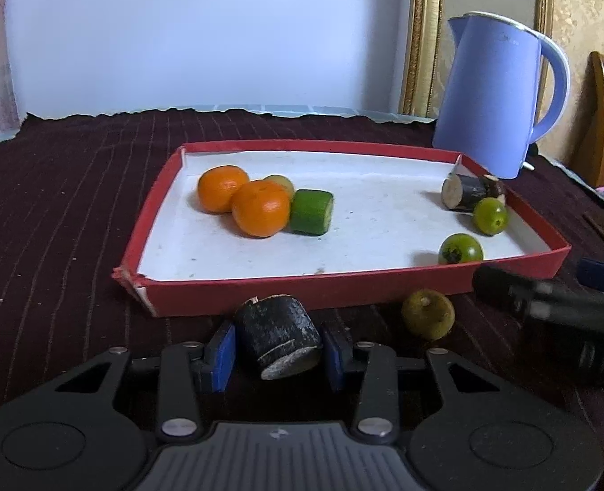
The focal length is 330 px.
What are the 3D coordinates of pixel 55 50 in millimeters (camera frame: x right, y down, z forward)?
(-726, -595, 665)

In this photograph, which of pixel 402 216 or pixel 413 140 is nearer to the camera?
pixel 402 216

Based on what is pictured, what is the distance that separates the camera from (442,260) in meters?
0.206

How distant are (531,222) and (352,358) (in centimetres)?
25.6

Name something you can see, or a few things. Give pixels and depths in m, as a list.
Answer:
- red tray (326, 291): 0.173 m
- dark cloth (36, 220): 0.234 m

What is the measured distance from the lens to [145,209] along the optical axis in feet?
0.650

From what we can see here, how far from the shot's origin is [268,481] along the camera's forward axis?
1.80 inches

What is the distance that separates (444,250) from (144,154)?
1.116 ft

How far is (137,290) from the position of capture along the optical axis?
14.8 centimetres

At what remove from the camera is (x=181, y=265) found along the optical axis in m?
0.206

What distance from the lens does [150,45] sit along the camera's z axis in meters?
0.710

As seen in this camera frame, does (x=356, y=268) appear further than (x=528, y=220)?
No

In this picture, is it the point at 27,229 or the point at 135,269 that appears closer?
the point at 135,269

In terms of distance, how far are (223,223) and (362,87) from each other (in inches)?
28.11

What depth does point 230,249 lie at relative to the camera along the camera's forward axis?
0.226 metres

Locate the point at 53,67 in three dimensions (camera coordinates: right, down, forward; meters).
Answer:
(-0.741, -0.549, 0.696)

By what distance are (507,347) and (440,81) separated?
0.718 metres

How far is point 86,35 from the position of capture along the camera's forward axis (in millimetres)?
661
